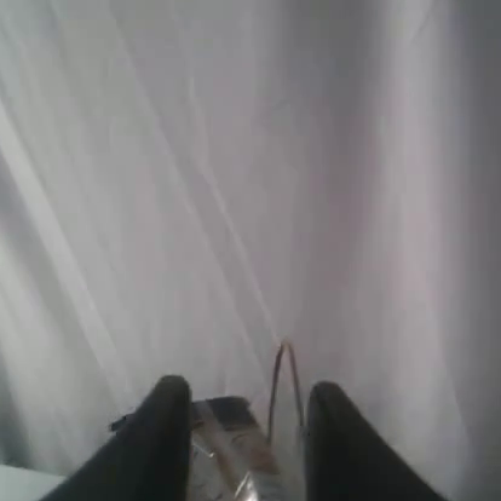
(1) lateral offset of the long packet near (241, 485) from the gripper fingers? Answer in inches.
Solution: 0.1 inches left
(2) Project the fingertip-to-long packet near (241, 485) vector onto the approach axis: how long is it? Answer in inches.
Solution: about 6.1 inches
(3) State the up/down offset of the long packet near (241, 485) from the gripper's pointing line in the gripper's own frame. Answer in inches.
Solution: 5.8 inches down
